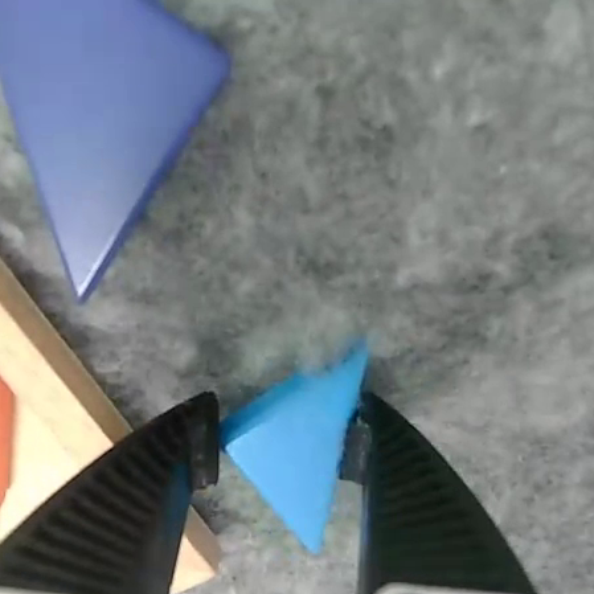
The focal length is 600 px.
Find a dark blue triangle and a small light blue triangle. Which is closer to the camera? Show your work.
Dark blue triangle: pixel (99, 113), depth ~ 9.0 cm
Small light blue triangle: pixel (298, 437), depth ~ 11.3 cm
Depths: 9.0 < 11.3
Closer: dark blue triangle
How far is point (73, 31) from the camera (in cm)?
8.6
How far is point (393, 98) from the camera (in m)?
0.10
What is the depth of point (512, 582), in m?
0.08
